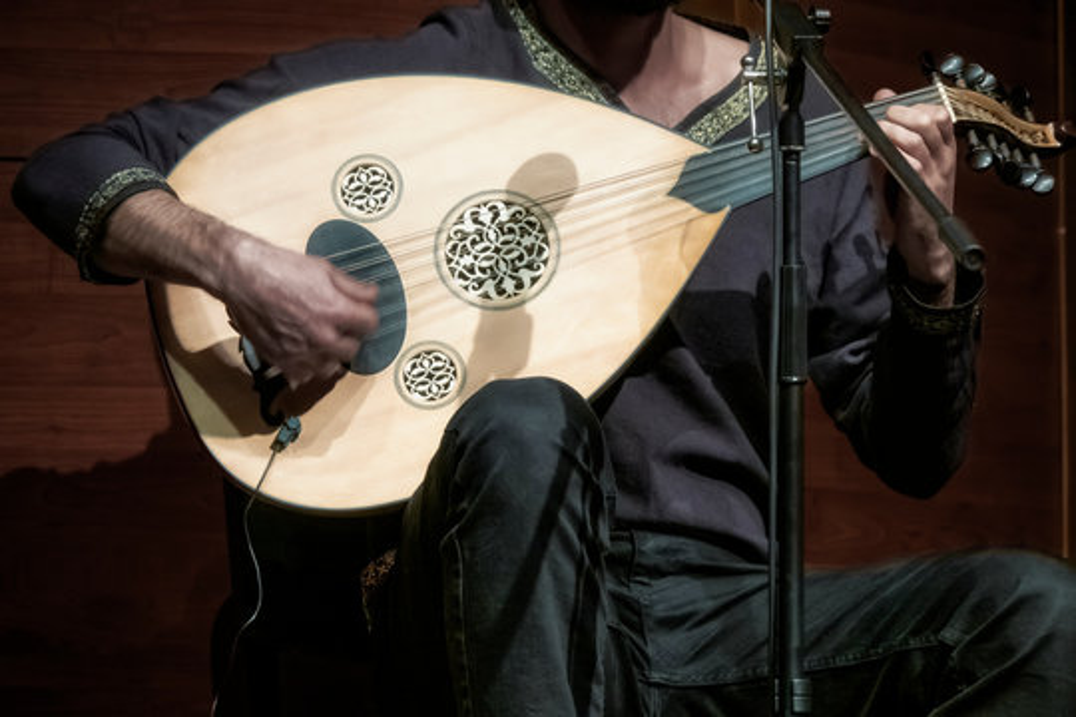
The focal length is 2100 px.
Range to the oud neck? Answer: 5.5 feet
Range to the carved sound hole located at <497, 249>? Answer: 5.4 feet
Range to pixel <60, 0>? Answer: 6.8 feet
Range to pixel <250, 457>? Answer: 5.1 feet
Range to pixel <291, 172>? Answer: 5.4 feet
Range to pixel <941, 415>? Answer: 5.3 feet
Now find how far the carved sound hole located at <497, 249> is from the oud neck located at <758, 168>. Answer: 0.7 feet
